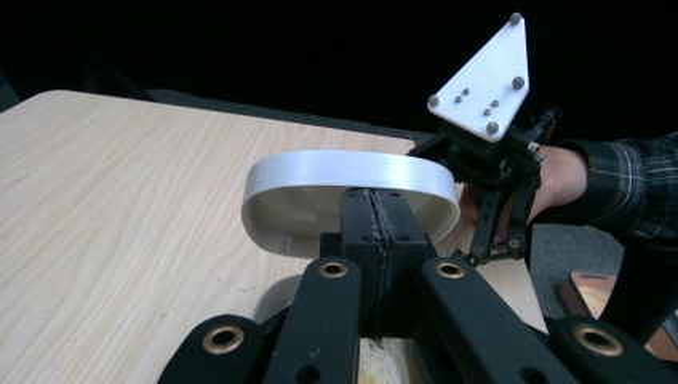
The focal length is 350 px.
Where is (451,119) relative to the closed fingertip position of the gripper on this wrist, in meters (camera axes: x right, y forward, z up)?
(0.061, 0.104, 0.053)

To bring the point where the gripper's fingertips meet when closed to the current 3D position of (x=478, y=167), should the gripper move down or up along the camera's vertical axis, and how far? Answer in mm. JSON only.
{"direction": "up", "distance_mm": 25}

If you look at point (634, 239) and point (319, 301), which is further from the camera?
point (634, 239)

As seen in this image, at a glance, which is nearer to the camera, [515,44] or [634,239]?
[515,44]

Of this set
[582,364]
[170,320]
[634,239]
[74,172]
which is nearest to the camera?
[582,364]

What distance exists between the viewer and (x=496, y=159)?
22.7 cm

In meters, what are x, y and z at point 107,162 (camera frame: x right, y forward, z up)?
(-0.244, 0.363, 0.031)

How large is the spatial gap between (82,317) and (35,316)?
3.0 centimetres

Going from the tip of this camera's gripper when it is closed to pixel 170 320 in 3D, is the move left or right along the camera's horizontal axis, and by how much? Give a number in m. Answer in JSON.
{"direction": "left", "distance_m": 0.128}

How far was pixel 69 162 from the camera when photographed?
359 millimetres

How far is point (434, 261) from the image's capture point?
0.076 metres

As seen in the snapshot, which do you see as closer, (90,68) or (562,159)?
(562,159)

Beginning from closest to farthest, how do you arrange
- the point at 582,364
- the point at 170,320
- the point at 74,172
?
1. the point at 582,364
2. the point at 170,320
3. the point at 74,172

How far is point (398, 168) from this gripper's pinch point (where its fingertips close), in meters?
0.027

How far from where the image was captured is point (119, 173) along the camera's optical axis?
0.352 m

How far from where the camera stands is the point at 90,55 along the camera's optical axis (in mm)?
1268

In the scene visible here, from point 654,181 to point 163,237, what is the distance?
16.10 inches

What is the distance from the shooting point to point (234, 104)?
135.5cm

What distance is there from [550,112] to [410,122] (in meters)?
1.092

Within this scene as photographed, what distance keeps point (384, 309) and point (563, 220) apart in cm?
29.2

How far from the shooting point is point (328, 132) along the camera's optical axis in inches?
17.46

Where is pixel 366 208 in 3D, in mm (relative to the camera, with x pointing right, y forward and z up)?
(8, 105, -5)

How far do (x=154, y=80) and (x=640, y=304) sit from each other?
5.064 feet

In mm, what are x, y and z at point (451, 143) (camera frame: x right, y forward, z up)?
(90, 278, 39)

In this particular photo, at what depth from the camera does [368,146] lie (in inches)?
16.83

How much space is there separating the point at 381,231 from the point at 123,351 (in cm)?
22.3

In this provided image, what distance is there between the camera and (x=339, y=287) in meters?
0.068
